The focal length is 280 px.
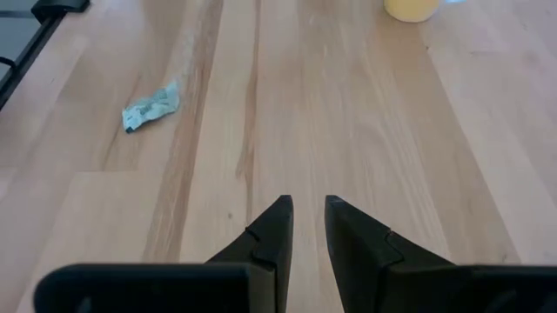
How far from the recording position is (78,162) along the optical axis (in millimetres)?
228

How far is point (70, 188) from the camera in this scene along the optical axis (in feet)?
0.709

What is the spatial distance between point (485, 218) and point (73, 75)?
0.392 metres

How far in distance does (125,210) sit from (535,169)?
33.0 centimetres

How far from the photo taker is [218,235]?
0.652ft

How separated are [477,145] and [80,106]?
0.361 metres

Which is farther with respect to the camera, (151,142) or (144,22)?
(144,22)

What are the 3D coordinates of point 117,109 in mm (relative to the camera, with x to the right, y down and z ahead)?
(-151, -45, 258)

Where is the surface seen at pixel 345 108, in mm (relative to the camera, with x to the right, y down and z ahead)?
(61, -47, 263)

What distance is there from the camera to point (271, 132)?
24.7 centimetres

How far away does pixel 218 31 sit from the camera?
0.321 m

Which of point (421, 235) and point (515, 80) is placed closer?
point (421, 235)

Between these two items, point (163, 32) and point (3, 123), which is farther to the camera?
point (163, 32)

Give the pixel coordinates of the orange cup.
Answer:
(412, 9)

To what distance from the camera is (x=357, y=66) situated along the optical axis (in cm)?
29.4

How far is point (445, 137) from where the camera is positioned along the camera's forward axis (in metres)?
0.248

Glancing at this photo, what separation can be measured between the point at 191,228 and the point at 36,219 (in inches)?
4.49

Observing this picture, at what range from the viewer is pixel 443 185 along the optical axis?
0.730 ft
